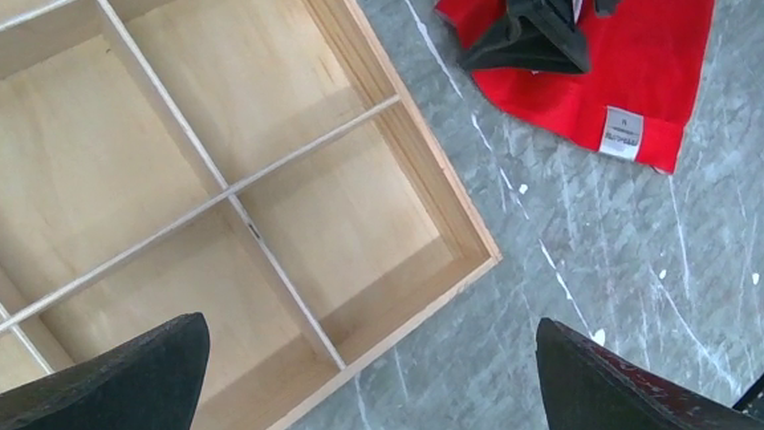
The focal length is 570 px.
Is the red fabric located at (646, 41) neither right of the centre nor in the exact middle of the photo?
Answer:
No.
Tapping the red fabric located at (646, 41) on its right edge sends it which way, away from the centre or toward the centre of the image?
Answer:
Toward the centre.
